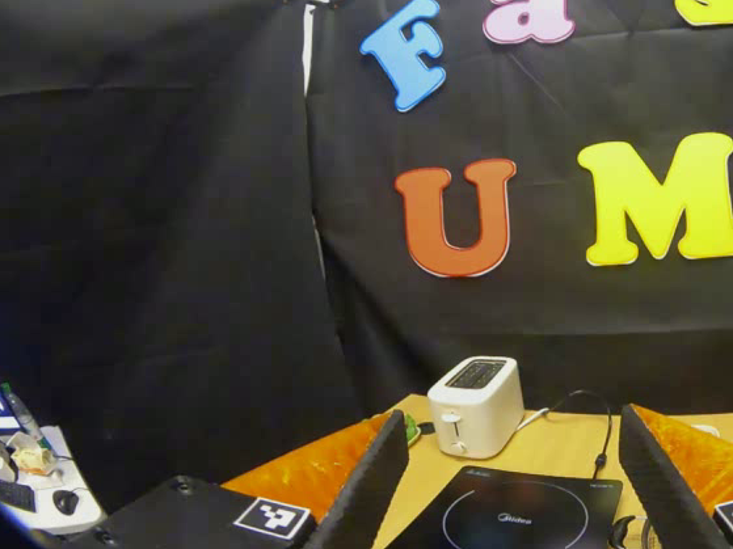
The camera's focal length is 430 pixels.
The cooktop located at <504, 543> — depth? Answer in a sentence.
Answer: The estimated depth of the cooktop located at <504, 543> from the camera is 42.1 centimetres.
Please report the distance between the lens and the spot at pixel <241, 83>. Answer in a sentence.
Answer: From where the picture was taken, the spot at pixel <241, 83> is about 105.8 centimetres away.
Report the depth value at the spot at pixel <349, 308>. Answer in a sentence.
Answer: The scene depth at the spot at pixel <349, 308> is 120.7 centimetres.
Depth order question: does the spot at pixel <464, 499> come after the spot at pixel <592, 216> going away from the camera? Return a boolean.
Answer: false
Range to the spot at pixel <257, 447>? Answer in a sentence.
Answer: The camera sees the spot at pixel <257, 447> at a depth of 105.7 centimetres.
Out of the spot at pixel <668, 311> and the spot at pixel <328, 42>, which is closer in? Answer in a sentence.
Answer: Weighing the spot at pixel <668, 311> against the spot at pixel <328, 42> for camera distance, the nearer is the spot at pixel <668, 311>.
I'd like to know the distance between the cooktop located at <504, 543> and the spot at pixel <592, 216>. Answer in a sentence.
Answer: The distance separating the cooktop located at <504, 543> and the spot at pixel <592, 216> is roughly 71.4 centimetres.
